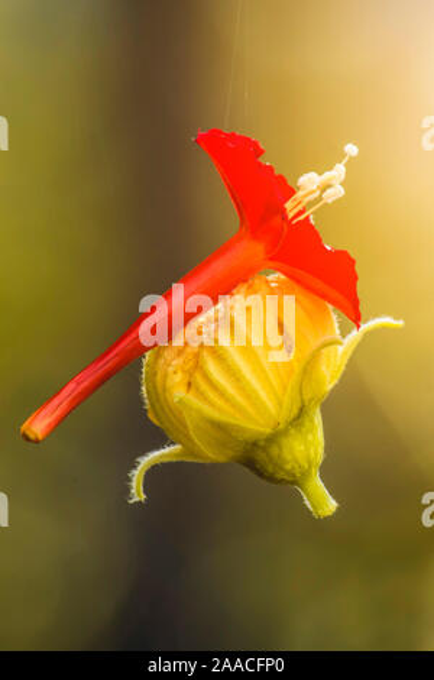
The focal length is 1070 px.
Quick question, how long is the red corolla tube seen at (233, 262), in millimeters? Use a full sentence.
The actual length of the red corolla tube seen at (233, 262) is close to 39 mm.
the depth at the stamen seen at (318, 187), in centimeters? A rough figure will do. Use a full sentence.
The distance from the camera to the stamen seen at (318, 187) is 10 cm.
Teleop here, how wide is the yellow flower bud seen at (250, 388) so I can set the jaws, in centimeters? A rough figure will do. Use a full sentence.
The yellow flower bud seen at (250, 388) has a width of 2 cm.
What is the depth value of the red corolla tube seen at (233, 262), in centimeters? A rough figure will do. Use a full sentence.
The red corolla tube seen at (233, 262) is at a depth of 10 cm.
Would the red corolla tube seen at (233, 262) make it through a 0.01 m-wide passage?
Nope.
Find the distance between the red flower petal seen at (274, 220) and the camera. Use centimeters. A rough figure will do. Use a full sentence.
The distance from the camera to the red flower petal seen at (274, 220) is 10 cm.
